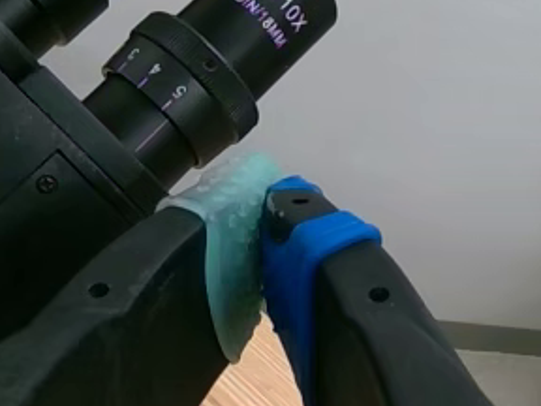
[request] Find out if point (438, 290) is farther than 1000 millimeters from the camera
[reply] yes
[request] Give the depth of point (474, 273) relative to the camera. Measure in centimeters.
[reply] Point (474, 273) lies at roughly 141.1 centimeters from the camera.
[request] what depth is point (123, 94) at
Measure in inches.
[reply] The distance from the camera to point (123, 94) is 6.2 inches.
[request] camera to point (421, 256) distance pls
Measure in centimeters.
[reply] Measured from the camera, point (421, 256) is 139.4 centimeters away.
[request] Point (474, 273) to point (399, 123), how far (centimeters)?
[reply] The segment joining point (474, 273) and point (399, 123) has a length of 39.4 centimeters.
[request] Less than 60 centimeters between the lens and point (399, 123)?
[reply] no
